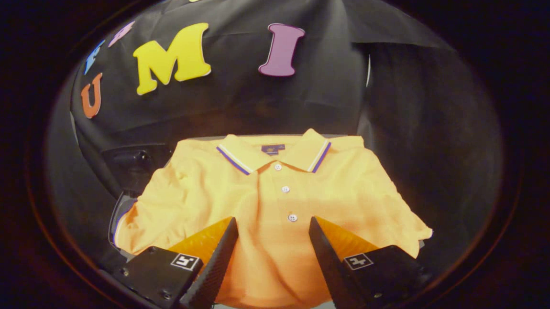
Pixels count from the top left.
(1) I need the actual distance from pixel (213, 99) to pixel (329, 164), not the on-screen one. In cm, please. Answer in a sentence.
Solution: Measured point to point, pixel (213, 99) and pixel (329, 164) are 54.4 centimetres apart.
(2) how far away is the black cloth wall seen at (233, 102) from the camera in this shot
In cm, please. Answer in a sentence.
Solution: In this image, the depth of the black cloth wall seen at (233, 102) is roughly 56.3 centimetres.
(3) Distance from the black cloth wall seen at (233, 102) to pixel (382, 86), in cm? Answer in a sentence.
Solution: The black cloth wall seen at (233, 102) lies at a distance from pixel (382, 86) of about 57.3 centimetres.
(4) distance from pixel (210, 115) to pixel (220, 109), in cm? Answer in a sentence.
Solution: The real-world distance between pixel (210, 115) and pixel (220, 109) is approximately 5.5 centimetres.
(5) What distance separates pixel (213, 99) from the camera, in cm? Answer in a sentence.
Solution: In this image, the depth of pixel (213, 99) is roughly 53.9 centimetres.
